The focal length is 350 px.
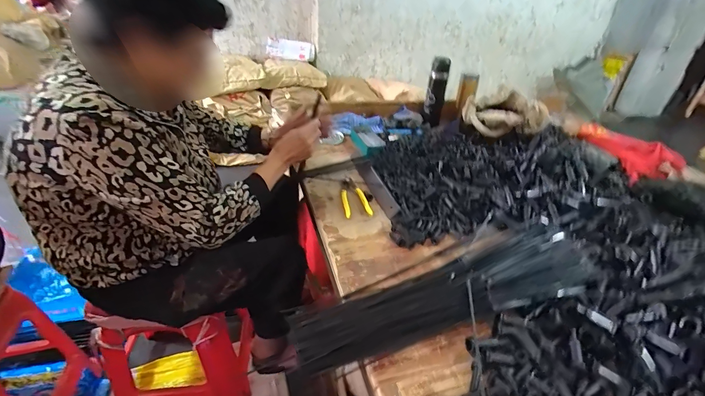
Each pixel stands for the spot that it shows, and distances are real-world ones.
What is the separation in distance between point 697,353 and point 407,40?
8.415ft

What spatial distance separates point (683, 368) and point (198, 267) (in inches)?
35.02

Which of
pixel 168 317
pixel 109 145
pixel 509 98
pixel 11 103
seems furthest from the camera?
pixel 11 103

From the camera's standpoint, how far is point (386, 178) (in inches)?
35.73

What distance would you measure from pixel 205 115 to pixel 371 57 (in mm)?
1661

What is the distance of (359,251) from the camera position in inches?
27.14

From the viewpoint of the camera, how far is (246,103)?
2159 mm

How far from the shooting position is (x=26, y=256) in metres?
1.45

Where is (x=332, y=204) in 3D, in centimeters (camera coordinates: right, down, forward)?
(-4.8, 1.5, 83.4)

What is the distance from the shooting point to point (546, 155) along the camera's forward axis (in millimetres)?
957

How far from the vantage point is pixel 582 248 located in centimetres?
64.3

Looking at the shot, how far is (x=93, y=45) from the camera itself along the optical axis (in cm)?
62.7

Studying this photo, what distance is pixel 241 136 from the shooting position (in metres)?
0.96

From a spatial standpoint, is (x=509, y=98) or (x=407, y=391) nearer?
(x=407, y=391)

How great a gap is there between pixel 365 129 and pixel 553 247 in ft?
2.23

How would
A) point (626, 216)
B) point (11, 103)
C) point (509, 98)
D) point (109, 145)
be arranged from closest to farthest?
1. point (109, 145)
2. point (626, 216)
3. point (509, 98)
4. point (11, 103)

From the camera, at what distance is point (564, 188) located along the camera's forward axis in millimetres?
817

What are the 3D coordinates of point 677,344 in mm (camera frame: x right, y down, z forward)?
(451, 204, 488)

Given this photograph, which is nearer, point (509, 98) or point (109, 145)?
point (109, 145)

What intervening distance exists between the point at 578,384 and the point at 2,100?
9.186ft

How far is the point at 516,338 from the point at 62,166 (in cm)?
77.9

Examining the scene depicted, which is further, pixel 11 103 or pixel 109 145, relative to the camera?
pixel 11 103

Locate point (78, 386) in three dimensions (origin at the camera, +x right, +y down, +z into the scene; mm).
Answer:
(-859, 593, 1106)
